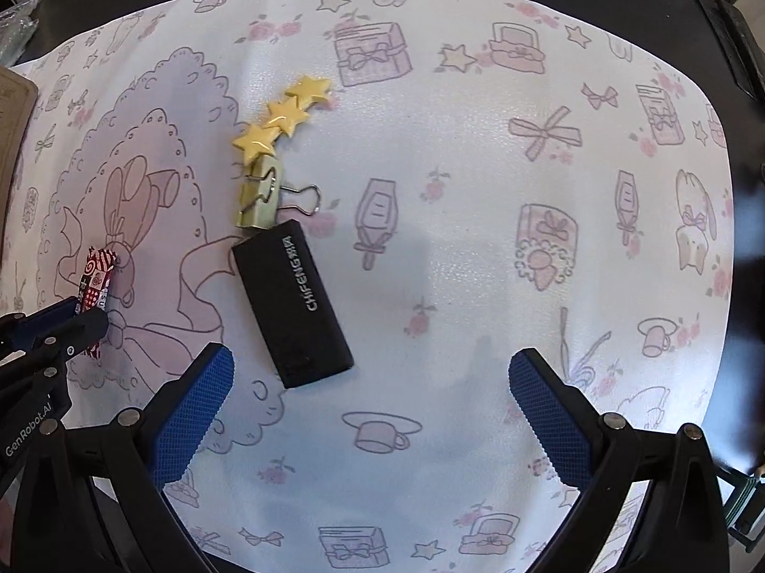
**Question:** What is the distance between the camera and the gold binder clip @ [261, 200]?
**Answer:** Close to 15 cm.

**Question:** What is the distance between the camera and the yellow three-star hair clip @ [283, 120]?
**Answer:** Close to 16 cm.

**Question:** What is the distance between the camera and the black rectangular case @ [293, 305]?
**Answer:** Close to 15 cm.

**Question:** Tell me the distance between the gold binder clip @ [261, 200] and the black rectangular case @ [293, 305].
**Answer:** Best guess: 5 cm.

